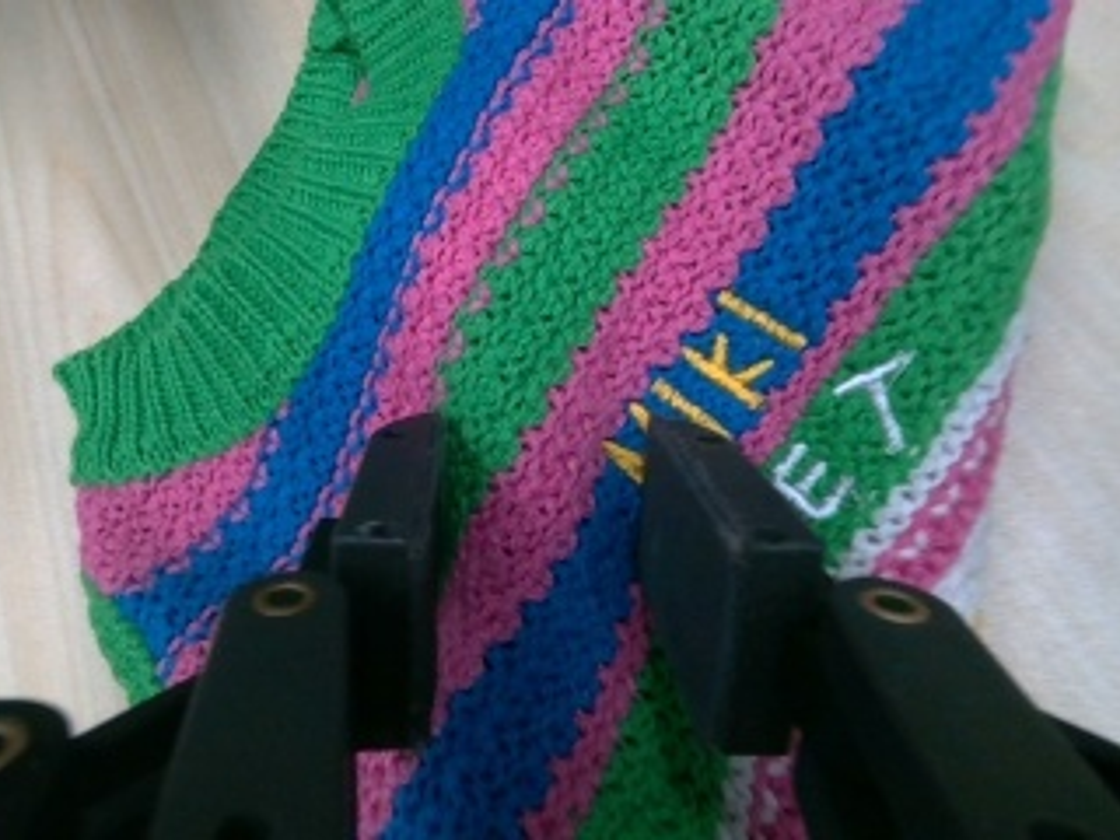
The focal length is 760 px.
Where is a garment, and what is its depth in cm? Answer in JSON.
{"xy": [708, 222], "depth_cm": 9.7}
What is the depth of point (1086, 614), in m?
0.10
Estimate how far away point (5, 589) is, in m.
0.14
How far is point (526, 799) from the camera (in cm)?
8.9
